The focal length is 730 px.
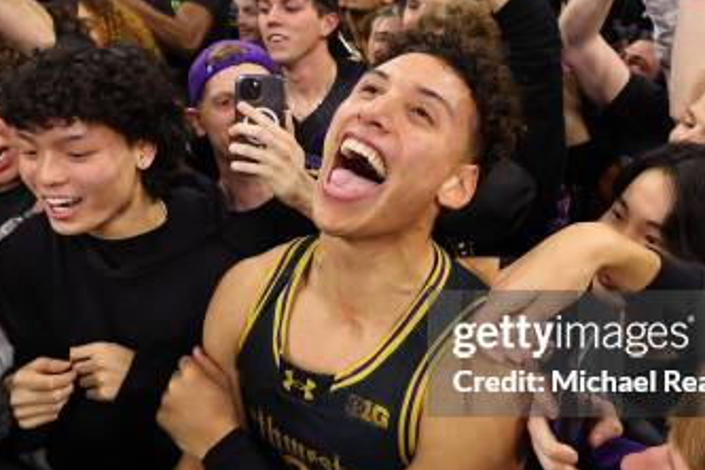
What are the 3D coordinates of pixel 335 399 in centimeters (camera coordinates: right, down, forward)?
(-3, 31, 138)

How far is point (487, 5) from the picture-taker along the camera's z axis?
2129 millimetres

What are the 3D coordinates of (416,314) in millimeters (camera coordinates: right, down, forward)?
(118, 149, 1405)

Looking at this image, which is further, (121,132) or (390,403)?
(121,132)

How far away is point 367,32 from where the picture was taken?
12.7 ft

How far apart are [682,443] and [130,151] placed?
4.23 feet

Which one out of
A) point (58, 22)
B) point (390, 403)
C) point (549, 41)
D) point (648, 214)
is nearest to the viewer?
point (390, 403)

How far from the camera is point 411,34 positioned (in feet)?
5.58

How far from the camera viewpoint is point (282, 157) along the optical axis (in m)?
1.73

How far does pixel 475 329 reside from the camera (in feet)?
4.26

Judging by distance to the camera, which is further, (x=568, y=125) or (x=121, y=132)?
(x=568, y=125)

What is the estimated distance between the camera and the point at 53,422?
62.1 inches

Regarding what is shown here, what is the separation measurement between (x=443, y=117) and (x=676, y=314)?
0.58 m

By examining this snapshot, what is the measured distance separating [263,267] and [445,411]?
0.51 m

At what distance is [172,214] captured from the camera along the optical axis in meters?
1.75

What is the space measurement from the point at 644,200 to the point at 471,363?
24.2 inches

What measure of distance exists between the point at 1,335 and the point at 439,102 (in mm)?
1101

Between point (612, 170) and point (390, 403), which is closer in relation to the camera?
point (390, 403)

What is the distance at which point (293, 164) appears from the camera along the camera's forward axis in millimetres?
1731

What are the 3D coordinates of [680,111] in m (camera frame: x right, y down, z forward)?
(0.97, -0.37, 2.23)

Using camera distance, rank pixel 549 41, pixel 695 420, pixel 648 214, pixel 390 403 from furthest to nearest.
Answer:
pixel 549 41 > pixel 648 214 > pixel 390 403 > pixel 695 420

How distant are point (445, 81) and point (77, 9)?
1973 mm

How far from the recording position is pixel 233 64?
2.43 m
